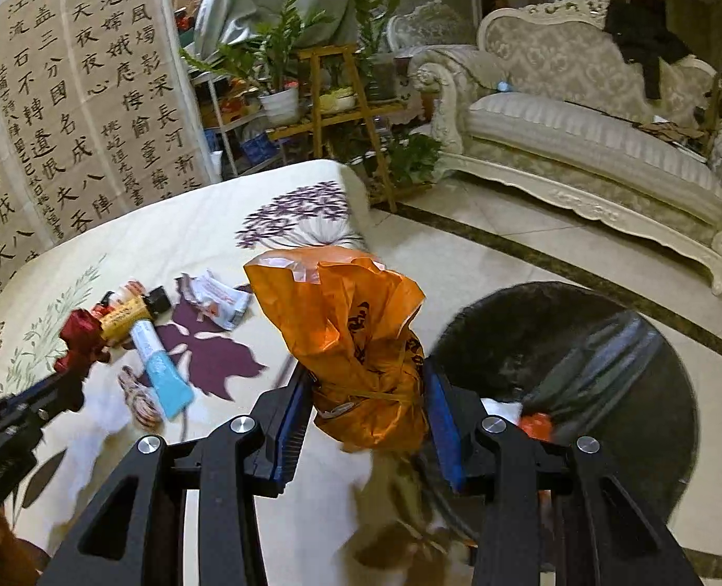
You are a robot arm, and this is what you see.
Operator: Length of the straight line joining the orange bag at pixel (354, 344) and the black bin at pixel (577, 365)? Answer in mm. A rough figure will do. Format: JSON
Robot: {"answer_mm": 267}
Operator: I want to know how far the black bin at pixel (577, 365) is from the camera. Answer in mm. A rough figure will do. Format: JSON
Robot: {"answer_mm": 255}
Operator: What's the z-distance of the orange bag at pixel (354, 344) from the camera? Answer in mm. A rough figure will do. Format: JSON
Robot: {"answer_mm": 102}
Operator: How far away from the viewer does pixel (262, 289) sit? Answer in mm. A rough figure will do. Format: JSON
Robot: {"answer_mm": 100}
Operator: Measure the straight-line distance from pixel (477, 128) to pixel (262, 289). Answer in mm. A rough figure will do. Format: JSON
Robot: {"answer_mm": 1440}
